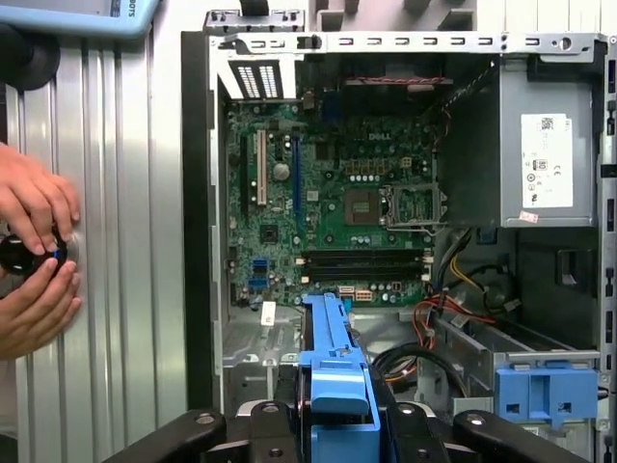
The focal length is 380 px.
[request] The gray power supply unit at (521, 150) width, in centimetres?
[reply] ~14.4 centimetres
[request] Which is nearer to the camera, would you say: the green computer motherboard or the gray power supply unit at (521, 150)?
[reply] the gray power supply unit
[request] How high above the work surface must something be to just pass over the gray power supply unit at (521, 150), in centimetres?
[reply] ~15.2 centimetres
